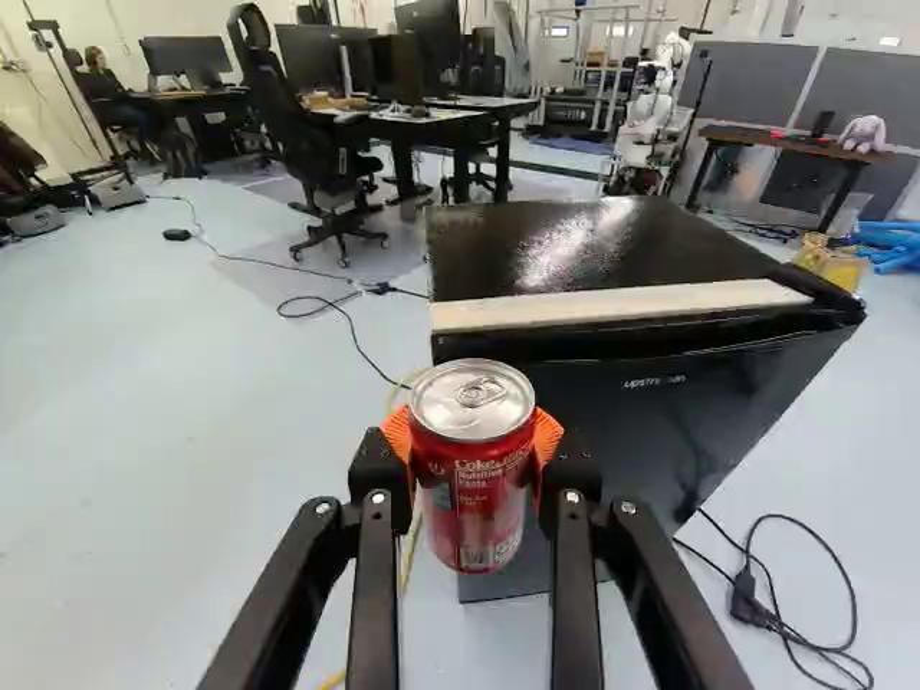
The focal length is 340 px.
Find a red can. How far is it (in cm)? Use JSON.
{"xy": [475, 406], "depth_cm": 15.0}
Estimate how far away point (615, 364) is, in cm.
34.3
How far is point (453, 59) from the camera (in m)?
1.95
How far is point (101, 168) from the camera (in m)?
2.98
